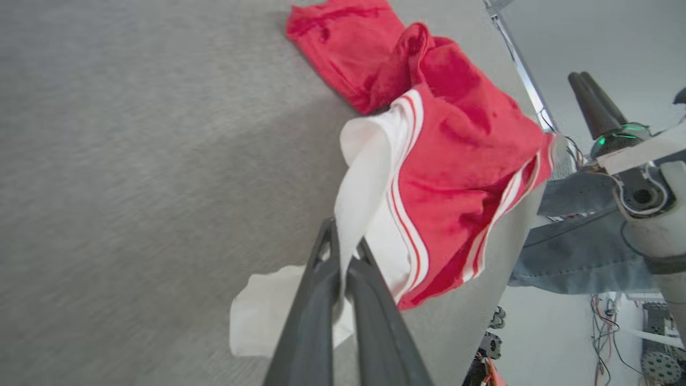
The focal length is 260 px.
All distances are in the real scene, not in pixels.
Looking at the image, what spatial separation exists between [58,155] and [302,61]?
15.2 cm

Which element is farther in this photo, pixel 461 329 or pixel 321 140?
pixel 461 329

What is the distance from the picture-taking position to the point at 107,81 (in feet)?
0.448

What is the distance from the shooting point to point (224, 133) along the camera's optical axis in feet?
0.522

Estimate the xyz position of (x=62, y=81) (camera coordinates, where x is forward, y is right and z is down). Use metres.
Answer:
(0.127, -0.142, -0.053)

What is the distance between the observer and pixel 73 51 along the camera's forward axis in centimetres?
13.2

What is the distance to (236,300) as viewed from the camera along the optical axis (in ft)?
0.468

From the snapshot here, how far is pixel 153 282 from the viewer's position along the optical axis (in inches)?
5.04

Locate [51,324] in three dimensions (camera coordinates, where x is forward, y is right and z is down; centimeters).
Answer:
(10.7, -12.6, 6.1)

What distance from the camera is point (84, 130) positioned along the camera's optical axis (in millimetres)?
128

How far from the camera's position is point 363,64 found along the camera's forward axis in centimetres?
22.3

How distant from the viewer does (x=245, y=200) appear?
0.515ft

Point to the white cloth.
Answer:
[359,182]

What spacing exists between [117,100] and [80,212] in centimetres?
6.0

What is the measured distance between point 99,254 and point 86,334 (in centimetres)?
3.6

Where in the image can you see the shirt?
[455,145]

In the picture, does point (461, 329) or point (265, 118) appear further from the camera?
point (461, 329)

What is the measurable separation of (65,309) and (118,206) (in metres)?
0.049

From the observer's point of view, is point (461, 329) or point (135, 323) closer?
point (135, 323)
